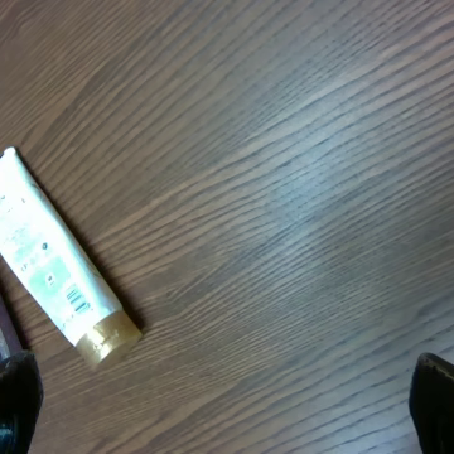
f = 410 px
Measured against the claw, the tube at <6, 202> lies left.
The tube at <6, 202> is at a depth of 0.365 m.
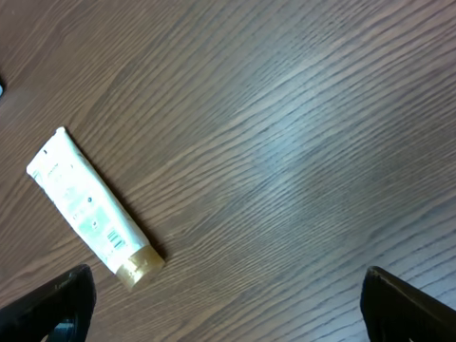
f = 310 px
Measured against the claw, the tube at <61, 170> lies left.
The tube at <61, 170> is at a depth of 0.366 m.
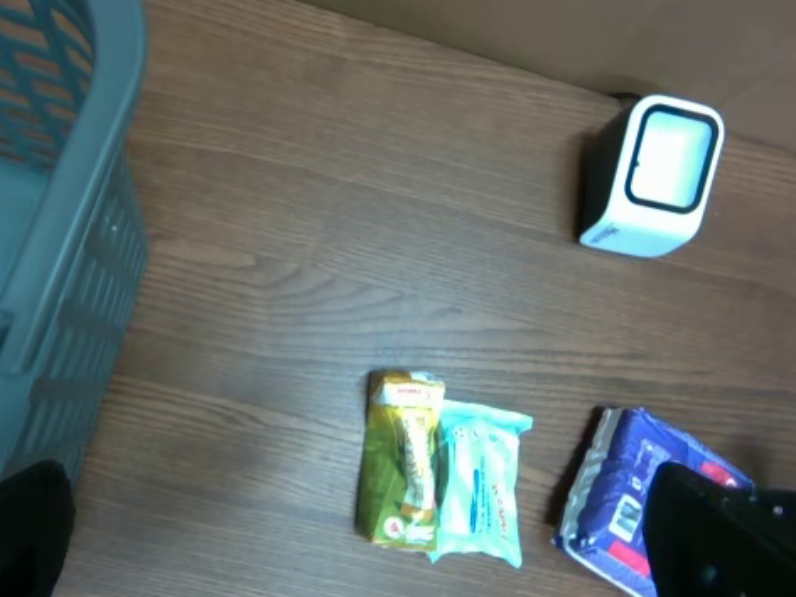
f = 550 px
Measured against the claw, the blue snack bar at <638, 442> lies right.
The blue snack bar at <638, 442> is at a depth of 0.433 m.
